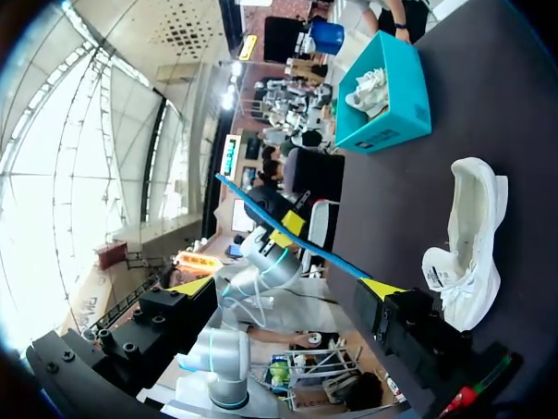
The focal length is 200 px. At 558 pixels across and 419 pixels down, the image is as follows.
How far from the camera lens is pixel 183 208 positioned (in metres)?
7.032

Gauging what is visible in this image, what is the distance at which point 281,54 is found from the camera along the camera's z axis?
16.003 ft

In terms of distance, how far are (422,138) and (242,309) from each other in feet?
3.192

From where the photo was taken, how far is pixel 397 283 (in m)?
0.427

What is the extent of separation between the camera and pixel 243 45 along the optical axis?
456.5cm

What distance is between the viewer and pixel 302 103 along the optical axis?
457.6cm

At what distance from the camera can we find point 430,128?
1.103 ft

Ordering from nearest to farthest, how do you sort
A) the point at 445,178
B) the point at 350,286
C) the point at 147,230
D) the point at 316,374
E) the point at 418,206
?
the point at 445,178
the point at 418,206
the point at 350,286
the point at 316,374
the point at 147,230

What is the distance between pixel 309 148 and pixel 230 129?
6.141 meters

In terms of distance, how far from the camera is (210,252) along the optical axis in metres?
6.216

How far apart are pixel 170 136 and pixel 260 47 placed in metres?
4.342

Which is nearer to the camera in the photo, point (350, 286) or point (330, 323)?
point (350, 286)

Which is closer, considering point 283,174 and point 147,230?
point 283,174

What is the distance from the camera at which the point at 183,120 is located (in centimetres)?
577.1

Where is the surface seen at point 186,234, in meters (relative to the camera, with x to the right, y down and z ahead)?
(-3.620, 0.964, 6.933)

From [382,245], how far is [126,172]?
19.761 ft

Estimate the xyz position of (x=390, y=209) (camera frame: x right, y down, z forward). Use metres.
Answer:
(0.336, 0.000, 0.520)

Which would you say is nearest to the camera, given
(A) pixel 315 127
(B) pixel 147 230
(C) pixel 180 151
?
(A) pixel 315 127

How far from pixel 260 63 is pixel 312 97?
2.774 m

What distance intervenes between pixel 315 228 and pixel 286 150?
1.615m

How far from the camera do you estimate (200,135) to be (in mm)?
6508

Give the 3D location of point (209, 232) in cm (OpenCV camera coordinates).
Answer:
(-290.5, 95.6, 770.1)

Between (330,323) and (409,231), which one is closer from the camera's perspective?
(409,231)
